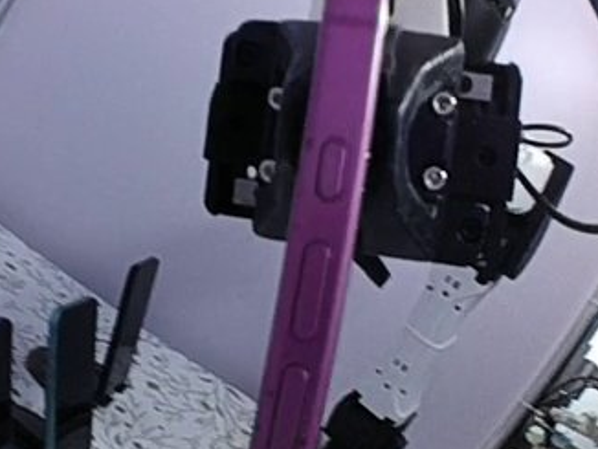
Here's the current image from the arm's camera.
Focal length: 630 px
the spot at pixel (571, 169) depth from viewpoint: 51.6 cm
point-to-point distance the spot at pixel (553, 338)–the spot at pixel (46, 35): 89.7 cm
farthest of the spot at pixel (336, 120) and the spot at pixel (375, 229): the spot at pixel (375, 229)
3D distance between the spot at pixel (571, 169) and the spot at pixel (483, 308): 39.0 cm
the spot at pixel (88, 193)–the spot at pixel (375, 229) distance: 81.6 cm
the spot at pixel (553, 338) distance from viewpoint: 86.7 cm
